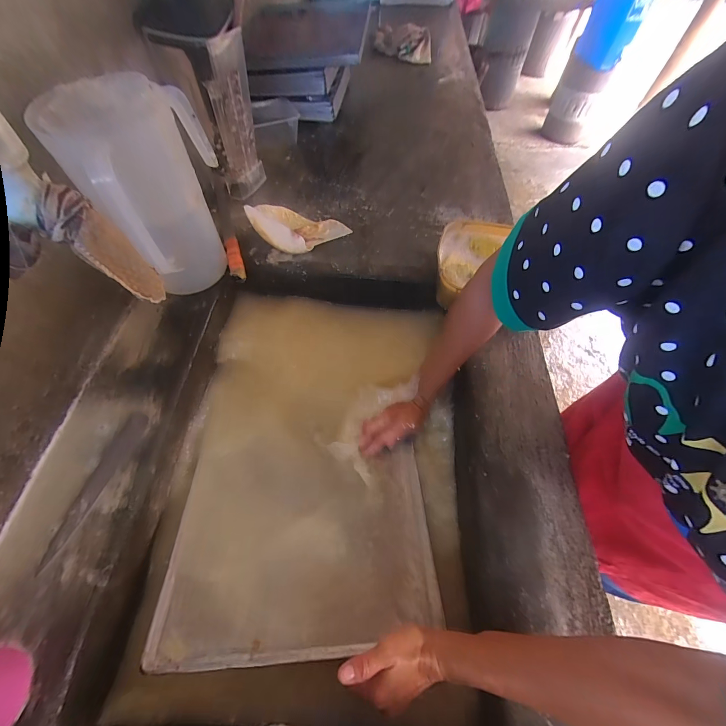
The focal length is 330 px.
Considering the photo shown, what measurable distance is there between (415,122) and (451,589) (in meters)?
1.156

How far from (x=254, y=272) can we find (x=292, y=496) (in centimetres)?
41.1

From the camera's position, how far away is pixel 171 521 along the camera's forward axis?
1.533ft

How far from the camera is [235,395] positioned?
0.558 meters

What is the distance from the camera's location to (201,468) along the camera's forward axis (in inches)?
19.31

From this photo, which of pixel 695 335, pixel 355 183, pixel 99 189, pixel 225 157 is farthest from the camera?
pixel 355 183

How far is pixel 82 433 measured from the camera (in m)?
0.451

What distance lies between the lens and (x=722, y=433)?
193 mm

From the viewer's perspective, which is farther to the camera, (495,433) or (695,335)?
(495,433)

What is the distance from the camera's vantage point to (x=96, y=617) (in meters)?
0.357

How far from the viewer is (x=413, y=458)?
519 mm

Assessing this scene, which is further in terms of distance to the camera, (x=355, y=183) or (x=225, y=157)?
(x=355, y=183)

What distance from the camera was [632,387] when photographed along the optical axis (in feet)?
0.803

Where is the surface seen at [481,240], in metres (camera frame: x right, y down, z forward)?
(0.214, -0.221, 0.600)

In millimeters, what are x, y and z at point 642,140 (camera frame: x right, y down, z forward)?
(146, -117, 174)

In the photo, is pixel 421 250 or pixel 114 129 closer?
pixel 114 129

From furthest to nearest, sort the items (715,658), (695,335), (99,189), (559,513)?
(559,513) → (99,189) → (715,658) → (695,335)

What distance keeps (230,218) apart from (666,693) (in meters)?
0.883

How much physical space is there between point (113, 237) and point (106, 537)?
378 mm

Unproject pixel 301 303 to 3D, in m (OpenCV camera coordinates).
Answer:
(-0.125, -0.120, 0.668)

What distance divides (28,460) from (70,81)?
0.490m

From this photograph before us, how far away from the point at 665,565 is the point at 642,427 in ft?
1.095

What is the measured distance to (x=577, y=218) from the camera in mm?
220
